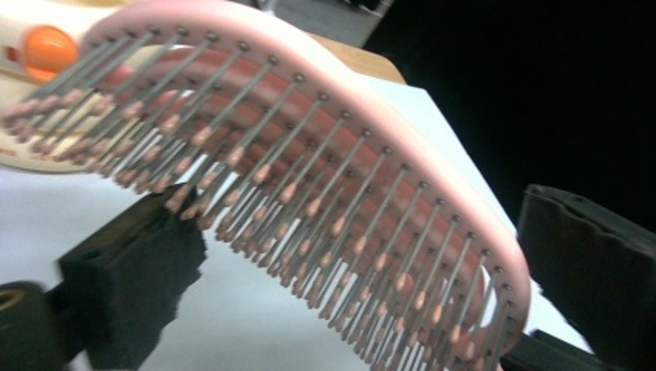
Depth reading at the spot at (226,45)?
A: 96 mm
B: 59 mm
B: 59 mm
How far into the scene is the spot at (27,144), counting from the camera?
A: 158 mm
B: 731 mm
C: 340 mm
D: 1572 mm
A: 158 mm
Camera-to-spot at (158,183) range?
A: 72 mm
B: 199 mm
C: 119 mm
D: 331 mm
A: 72 mm
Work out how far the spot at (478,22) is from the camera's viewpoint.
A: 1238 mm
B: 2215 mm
A: 1238 mm
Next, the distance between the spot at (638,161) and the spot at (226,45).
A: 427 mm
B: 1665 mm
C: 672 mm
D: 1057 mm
D: 1057 mm
